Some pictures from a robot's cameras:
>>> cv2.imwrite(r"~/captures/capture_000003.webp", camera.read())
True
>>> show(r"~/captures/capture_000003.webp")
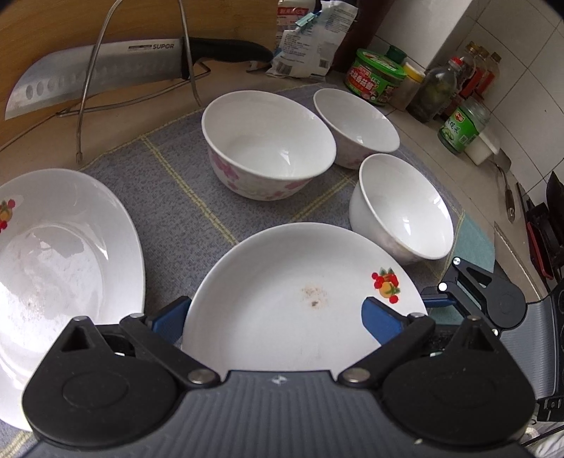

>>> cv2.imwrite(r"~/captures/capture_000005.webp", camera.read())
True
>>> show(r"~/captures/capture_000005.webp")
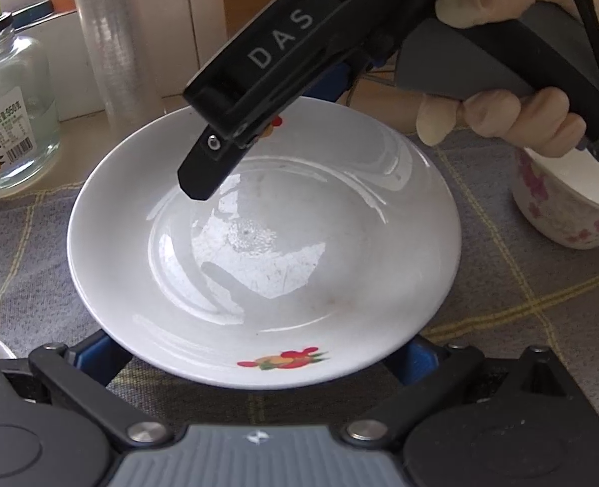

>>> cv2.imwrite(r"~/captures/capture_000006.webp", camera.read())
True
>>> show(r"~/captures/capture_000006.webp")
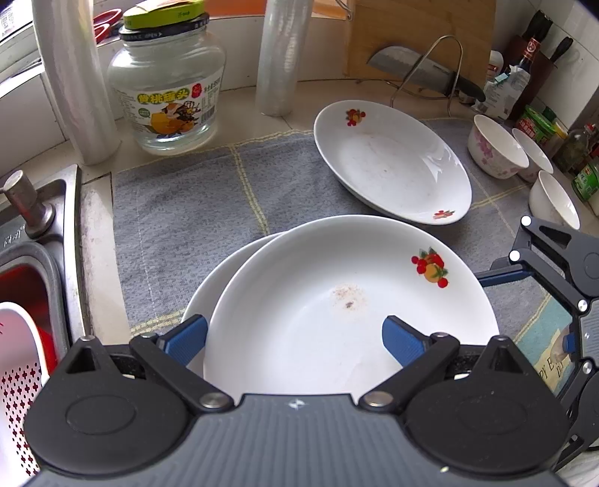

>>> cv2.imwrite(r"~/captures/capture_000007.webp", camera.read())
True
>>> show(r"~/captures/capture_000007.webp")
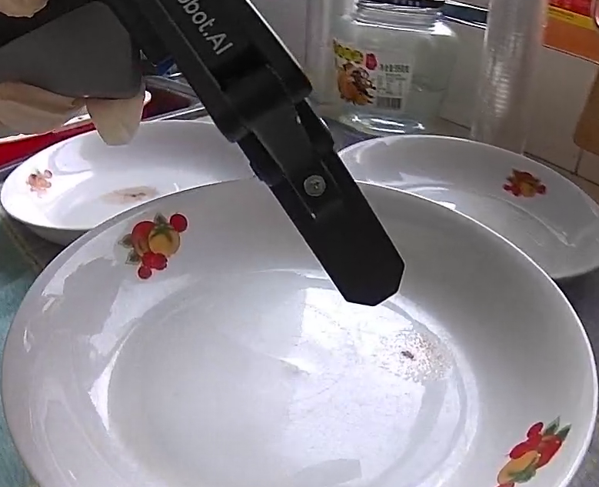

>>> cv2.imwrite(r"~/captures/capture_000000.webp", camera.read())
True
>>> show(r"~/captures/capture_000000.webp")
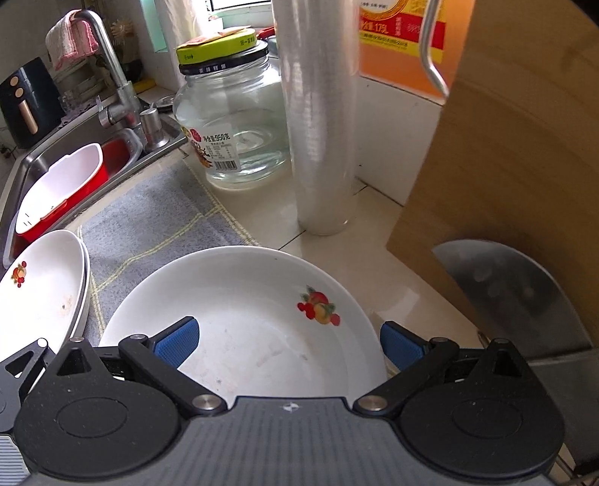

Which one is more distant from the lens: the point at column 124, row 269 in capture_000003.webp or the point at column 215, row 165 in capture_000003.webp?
The point at column 215, row 165 in capture_000003.webp
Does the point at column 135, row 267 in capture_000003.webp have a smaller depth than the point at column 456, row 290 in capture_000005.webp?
Yes
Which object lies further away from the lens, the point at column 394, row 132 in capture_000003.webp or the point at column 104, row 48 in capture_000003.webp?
The point at column 394, row 132 in capture_000003.webp
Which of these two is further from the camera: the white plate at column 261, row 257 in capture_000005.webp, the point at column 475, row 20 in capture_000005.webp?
The white plate at column 261, row 257 in capture_000005.webp
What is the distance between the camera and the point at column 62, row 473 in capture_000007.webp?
Around 0.107 metres
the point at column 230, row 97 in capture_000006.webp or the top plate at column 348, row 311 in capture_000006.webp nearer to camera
The top plate at column 348, row 311 in capture_000006.webp
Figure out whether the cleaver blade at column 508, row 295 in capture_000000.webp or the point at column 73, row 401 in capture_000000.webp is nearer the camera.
The point at column 73, row 401 in capture_000000.webp
